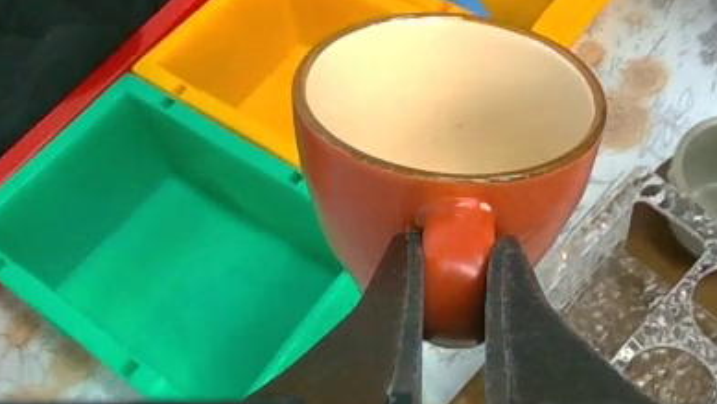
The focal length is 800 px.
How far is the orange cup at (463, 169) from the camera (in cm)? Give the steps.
Real size: about 6.4 cm
Edge pixels: (310, 54), (555, 238)
Apparent size = sqrt((555 - 310)^2 + (238 - 54)^2) = 306 px
Distance = focal length * real size / apparent size = 800 * 6.4 / 306 = 16.7 cm
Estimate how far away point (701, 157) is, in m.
0.401
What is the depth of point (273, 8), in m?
0.495
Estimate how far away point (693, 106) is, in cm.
49.7
